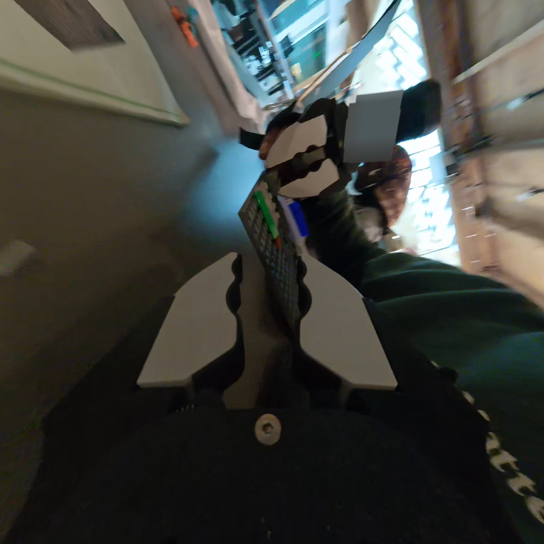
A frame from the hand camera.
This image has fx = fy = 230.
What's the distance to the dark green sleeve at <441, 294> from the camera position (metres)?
0.278 metres, roughly.
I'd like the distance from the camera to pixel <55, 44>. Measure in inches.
Maybe 5.4 inches.
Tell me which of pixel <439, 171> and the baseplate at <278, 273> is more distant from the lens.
It would be pixel <439, 171>.
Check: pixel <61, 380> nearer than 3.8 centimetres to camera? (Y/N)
N
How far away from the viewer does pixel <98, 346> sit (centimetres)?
Maybe 11.1 centimetres.
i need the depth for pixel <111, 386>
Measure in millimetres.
It's about 60 millimetres away.
